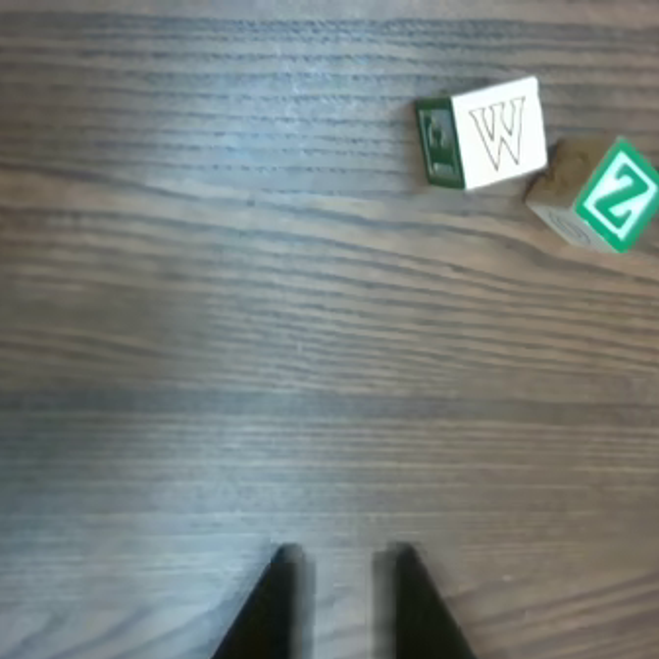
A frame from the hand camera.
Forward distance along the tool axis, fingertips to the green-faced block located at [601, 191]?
Still 149 mm.
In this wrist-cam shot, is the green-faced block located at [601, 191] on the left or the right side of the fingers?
Right, no doubt.
